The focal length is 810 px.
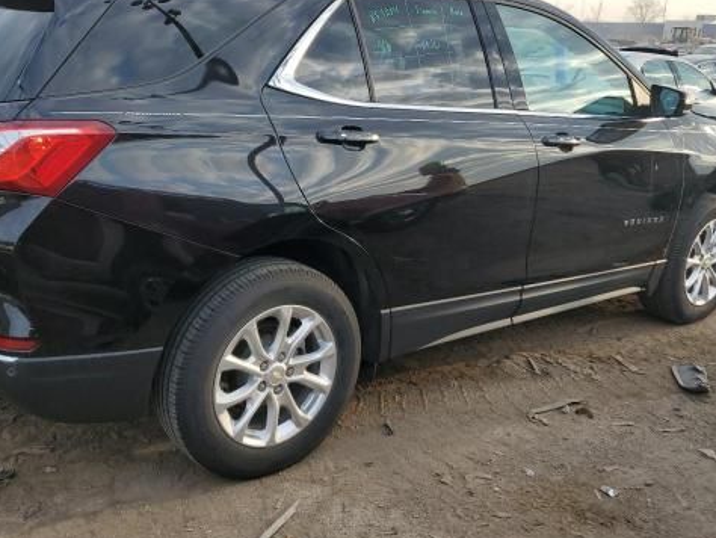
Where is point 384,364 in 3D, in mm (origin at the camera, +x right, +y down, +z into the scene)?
(133, 491, 4170)

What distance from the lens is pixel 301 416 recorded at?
3.07 meters

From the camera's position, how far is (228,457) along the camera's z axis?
9.49ft

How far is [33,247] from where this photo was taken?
2384mm

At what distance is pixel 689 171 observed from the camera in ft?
15.0

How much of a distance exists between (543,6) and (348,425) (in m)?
2.20

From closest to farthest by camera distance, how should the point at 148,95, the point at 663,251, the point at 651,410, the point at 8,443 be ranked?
the point at 148,95
the point at 8,443
the point at 651,410
the point at 663,251

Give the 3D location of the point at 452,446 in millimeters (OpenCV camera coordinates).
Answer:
(387, 732, 3386)

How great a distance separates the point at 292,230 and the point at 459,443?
121 centimetres

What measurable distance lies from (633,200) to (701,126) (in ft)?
2.69

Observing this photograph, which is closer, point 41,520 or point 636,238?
point 41,520

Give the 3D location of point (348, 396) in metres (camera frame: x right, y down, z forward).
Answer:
(-0.04, 0.51, 3.22)

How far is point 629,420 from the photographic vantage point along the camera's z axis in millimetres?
3691

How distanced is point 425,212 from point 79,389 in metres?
1.49

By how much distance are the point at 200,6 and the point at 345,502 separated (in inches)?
72.8

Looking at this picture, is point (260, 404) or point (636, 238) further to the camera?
point (636, 238)

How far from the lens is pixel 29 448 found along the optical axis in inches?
126

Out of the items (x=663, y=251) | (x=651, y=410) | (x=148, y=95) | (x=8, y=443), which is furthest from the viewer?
(x=663, y=251)

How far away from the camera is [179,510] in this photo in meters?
2.84

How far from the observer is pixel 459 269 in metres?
3.48

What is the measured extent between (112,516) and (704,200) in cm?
368

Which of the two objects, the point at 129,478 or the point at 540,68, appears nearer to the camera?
the point at 129,478

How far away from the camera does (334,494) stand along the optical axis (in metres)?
2.99
